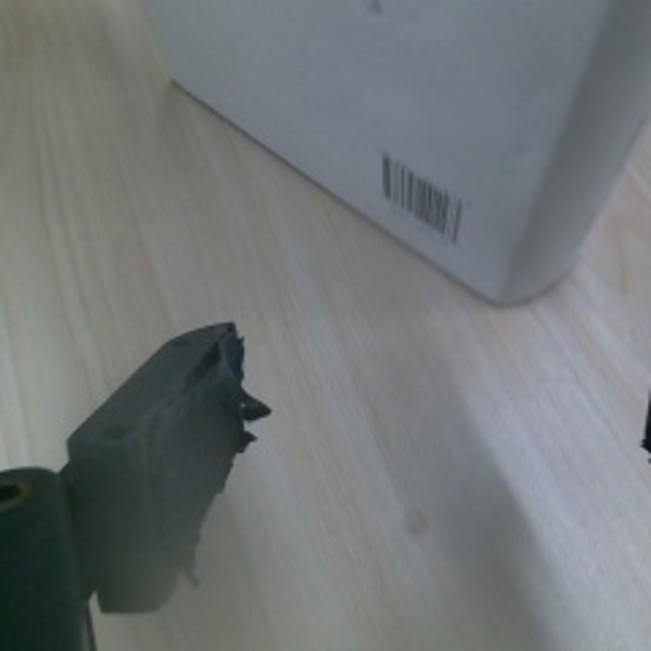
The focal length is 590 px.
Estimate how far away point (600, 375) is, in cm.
16.9
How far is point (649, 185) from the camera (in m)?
0.197
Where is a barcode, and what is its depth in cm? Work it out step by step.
Location: (416, 196)
Opposite edges: (384, 174), (459, 223)
Span in the image = √((459 − 384)² + (223 − 174)²) = 90 px
Physical span ≈ 2.5 cm
Depth = focal length × physical span / span in the image = 590 × 2.5 / 90 = 16.4 cm
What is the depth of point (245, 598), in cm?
14.5
